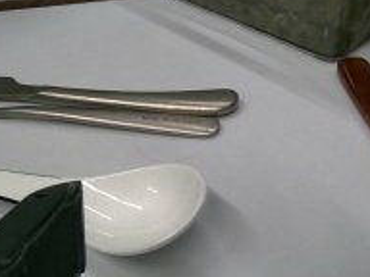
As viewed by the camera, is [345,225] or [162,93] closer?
[345,225]

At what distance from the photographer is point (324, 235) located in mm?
148

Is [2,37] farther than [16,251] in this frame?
Yes

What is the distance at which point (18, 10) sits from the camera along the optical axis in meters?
0.331

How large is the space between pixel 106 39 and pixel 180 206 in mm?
170

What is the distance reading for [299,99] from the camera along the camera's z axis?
0.207 m

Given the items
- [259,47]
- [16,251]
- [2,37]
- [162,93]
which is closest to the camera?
[16,251]

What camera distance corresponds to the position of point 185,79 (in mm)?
232

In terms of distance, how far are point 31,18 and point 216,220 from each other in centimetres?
23.4

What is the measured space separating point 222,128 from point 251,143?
0.057 ft

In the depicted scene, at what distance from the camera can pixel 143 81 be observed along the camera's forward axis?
0.777 feet

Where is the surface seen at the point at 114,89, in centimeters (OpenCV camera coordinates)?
(-3.9, -2.7, 23.6)

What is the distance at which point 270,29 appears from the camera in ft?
0.814

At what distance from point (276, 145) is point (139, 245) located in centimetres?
8.2

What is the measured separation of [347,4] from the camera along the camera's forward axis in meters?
0.207

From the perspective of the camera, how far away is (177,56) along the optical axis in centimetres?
25.1

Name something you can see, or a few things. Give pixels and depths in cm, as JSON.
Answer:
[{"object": "white ceramic spoon", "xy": [128, 202], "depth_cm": 15.3}]

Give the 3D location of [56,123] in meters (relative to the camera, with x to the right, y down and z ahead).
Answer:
(-0.066, -0.007, 0.219)
